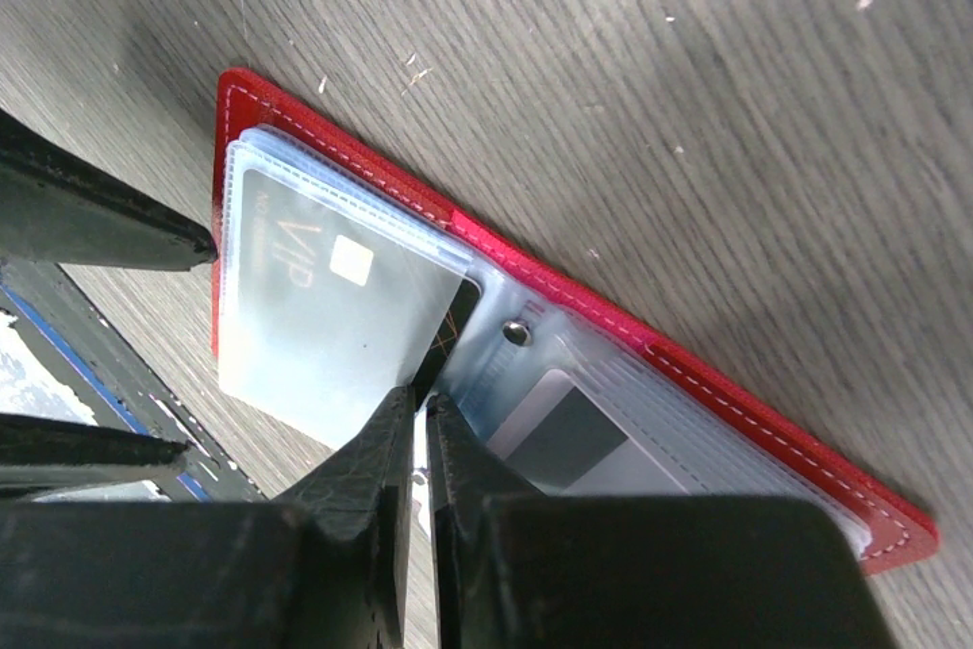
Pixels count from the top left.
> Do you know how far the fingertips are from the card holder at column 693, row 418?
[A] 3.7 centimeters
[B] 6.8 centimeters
[B] 6.8 centimeters
